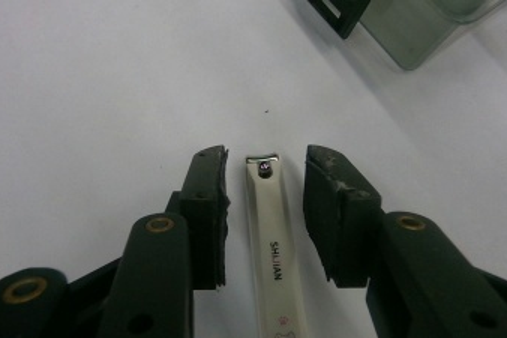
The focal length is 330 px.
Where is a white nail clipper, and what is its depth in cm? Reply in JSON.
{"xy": [270, 256], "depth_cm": 10.1}
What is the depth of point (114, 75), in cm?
12.7
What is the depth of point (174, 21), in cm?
13.1
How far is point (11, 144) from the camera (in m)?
0.122
